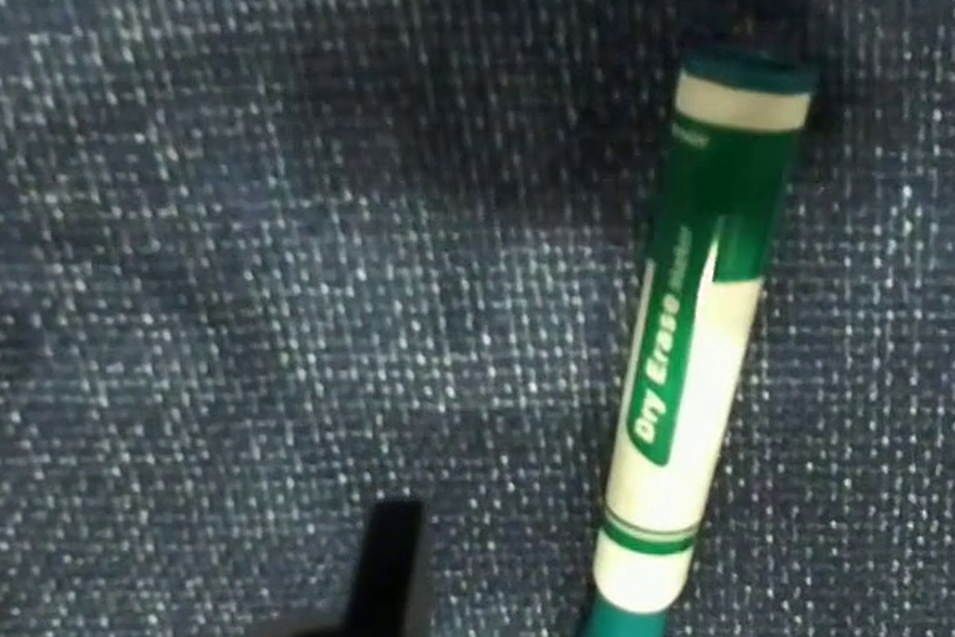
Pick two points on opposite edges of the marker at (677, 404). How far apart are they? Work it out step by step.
True size ~ 1.8 cm
Edges: (623, 391), (728, 417)
Size in pixels = sqrt((728 - 623)**2 + (417 - 391)**2) = 108 px
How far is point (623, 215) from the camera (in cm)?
19.2
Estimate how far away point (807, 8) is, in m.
0.18
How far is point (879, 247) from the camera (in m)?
0.20
